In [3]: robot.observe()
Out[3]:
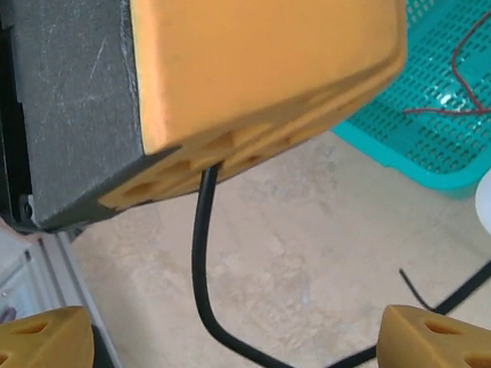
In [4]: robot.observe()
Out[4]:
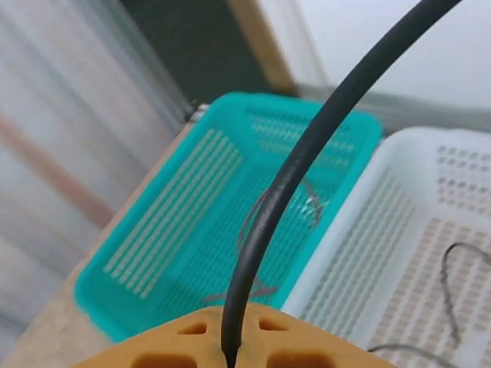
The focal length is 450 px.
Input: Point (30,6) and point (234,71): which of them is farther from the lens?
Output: point (234,71)
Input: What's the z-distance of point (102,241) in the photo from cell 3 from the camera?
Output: ~65.7 centimetres
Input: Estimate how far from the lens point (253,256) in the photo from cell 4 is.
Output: ~7.0 centimetres
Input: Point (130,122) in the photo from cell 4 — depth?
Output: ~81.3 centimetres
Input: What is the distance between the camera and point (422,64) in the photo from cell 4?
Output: ~55.5 centimetres
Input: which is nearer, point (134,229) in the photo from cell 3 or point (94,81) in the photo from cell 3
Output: point (94,81) in the photo from cell 3
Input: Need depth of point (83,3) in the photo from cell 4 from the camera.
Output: ~68.0 centimetres
